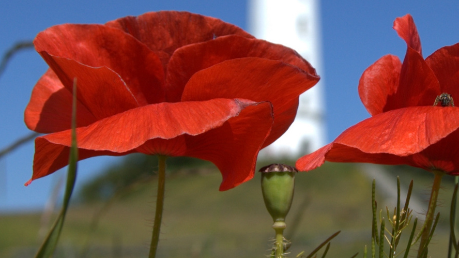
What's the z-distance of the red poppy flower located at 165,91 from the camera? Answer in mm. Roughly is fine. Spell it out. two hundred eighty-two millimetres
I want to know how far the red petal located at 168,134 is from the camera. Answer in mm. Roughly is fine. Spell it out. two hundred fifty-two millimetres
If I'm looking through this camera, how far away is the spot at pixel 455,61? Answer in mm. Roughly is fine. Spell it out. two hundred sixty-five millimetres
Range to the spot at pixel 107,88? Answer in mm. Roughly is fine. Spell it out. two hundred sixty-eight millimetres
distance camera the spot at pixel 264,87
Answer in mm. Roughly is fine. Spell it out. two hundred sixty-three millimetres
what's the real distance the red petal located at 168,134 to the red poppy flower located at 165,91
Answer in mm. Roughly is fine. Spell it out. thirty-two millimetres
